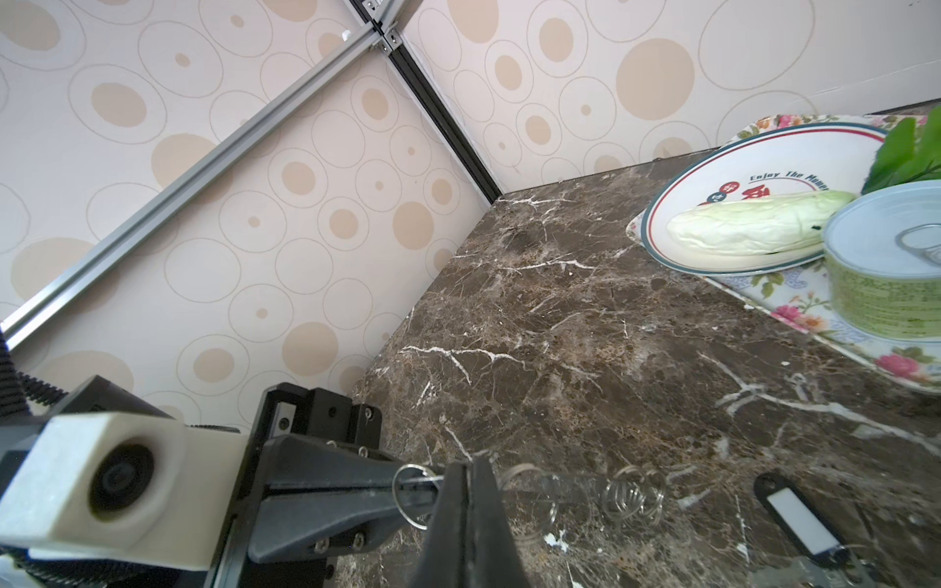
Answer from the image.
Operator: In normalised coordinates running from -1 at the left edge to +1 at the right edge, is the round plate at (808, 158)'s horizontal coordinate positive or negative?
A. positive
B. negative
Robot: A
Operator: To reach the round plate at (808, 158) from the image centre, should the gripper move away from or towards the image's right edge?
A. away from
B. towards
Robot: B
